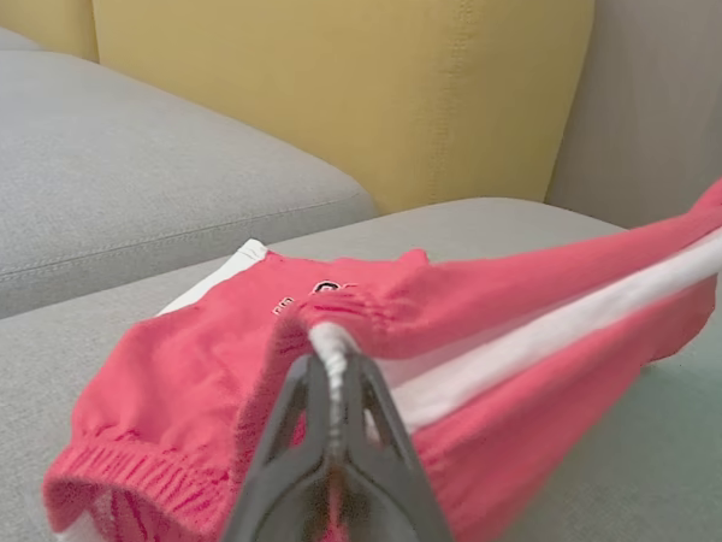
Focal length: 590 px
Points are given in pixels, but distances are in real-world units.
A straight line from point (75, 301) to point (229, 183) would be 0.321 metres long.
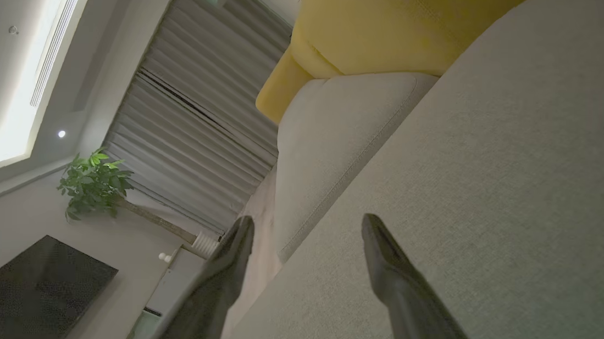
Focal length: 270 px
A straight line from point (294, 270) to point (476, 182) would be 0.278 metres long.
